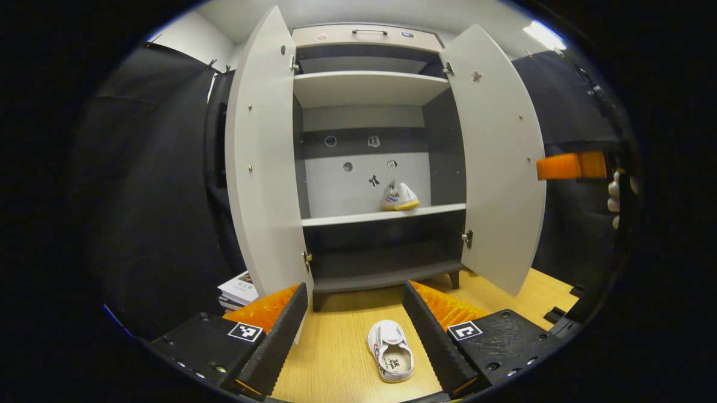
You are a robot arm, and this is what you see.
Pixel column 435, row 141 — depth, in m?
I'd say 0.632 meters.

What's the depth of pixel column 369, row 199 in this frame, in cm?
Pixel column 369, row 199 sits about 72.2 centimeters away.

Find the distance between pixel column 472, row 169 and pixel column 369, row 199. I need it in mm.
It comes to 394 millimeters.

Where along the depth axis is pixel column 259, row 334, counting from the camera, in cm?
Close to 6.1 centimeters.

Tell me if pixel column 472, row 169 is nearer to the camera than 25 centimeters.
No

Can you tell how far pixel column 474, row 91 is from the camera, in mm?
Approximately 346 millimeters.

